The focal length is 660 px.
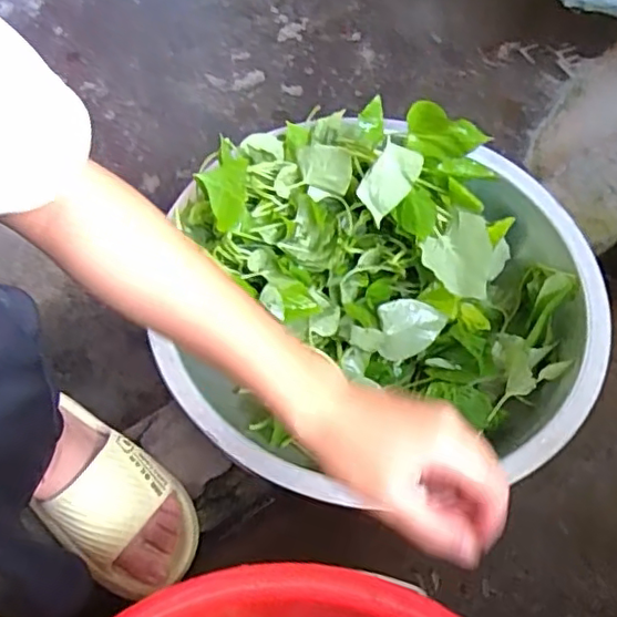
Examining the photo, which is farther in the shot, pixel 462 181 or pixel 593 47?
pixel 593 47

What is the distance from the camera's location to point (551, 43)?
1.182m

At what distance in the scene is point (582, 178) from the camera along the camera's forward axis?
878 mm

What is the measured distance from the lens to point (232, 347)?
369 mm

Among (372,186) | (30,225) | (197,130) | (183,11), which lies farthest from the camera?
(183,11)

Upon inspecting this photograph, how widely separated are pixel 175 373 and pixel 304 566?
0.732 feet

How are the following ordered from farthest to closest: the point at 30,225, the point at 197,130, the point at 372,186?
the point at 197,130 → the point at 372,186 → the point at 30,225

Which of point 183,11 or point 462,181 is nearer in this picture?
point 462,181

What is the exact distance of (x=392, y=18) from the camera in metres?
1.231

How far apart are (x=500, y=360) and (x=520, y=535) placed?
0.251m

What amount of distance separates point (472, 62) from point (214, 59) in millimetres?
451

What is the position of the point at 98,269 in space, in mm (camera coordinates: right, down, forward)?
(-119, -22, 374)

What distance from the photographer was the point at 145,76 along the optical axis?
1.119 metres

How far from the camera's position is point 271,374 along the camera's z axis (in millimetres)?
365

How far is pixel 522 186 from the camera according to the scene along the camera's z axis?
68.7cm

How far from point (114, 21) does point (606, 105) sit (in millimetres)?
872

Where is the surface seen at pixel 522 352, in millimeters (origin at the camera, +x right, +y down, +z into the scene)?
(201, 42, 618)

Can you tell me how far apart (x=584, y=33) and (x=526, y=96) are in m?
0.202

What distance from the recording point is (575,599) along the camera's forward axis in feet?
2.388

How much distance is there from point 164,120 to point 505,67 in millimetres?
599

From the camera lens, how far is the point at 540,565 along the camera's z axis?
0.744 m

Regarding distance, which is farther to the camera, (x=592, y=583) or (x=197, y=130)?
(x=197, y=130)

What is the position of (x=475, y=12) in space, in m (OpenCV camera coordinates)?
(0.317, -0.561, 1.262)
